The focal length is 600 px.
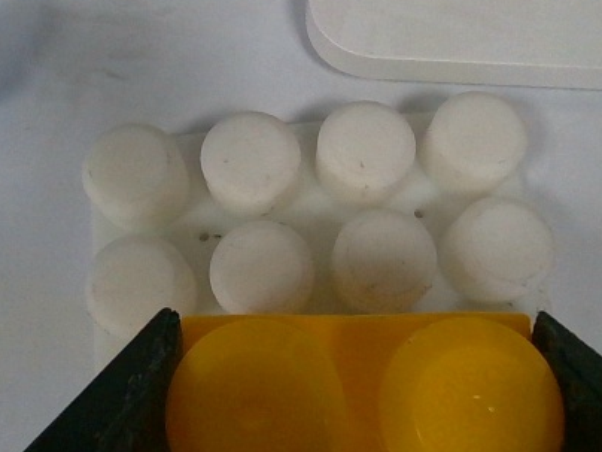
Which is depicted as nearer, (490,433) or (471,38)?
(490,433)

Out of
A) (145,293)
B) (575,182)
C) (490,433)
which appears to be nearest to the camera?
(490,433)

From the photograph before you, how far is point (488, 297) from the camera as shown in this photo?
15.5 centimetres

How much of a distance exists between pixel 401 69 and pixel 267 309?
0.09 meters

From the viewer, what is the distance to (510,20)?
18.4 centimetres

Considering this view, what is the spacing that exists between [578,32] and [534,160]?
4.1cm

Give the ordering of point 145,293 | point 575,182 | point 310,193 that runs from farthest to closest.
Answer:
point 575,182
point 310,193
point 145,293

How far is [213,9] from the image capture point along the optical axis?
20.1cm

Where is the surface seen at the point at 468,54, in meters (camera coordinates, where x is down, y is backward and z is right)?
(-0.052, -0.180, 0.051)

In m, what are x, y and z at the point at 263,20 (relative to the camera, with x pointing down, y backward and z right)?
(-0.070, -0.201, -0.013)

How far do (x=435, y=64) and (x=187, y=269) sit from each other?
0.318 ft

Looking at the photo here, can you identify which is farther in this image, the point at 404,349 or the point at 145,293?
the point at 145,293

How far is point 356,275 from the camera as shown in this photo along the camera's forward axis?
0.15m

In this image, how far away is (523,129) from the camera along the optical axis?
16.6 centimetres

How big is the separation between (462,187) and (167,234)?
0.08 metres

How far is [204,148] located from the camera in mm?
158

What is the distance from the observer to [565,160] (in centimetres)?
19.0

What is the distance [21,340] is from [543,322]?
0.13 m

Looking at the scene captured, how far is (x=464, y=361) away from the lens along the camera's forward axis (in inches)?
3.25

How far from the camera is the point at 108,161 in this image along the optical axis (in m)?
0.15

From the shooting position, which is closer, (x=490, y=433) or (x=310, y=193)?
(x=490, y=433)

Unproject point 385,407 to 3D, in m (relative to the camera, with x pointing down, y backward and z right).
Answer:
(0.026, -0.086, 0.012)

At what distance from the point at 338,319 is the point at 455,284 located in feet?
0.22
